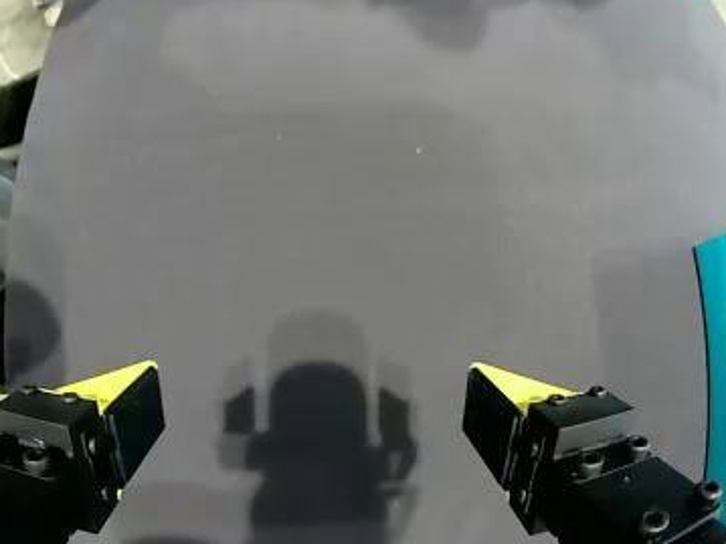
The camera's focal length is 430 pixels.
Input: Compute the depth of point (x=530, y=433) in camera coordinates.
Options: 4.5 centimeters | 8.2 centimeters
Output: 8.2 centimeters
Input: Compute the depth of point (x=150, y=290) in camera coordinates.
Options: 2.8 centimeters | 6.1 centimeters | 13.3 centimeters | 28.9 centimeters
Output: 28.9 centimeters
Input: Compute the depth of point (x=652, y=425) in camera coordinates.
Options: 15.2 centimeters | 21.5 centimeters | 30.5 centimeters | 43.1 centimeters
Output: 30.5 centimeters
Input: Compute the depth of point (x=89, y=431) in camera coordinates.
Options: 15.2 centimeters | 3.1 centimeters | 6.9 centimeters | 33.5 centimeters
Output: 6.9 centimeters
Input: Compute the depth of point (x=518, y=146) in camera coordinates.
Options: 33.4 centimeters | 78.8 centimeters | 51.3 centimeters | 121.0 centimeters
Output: 33.4 centimeters
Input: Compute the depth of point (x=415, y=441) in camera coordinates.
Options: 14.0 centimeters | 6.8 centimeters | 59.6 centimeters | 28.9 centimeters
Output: 28.9 centimeters
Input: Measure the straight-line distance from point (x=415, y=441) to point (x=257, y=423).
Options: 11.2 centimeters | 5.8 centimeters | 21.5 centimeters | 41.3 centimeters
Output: 11.2 centimeters
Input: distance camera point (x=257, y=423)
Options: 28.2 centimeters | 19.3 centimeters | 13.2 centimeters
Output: 28.2 centimeters
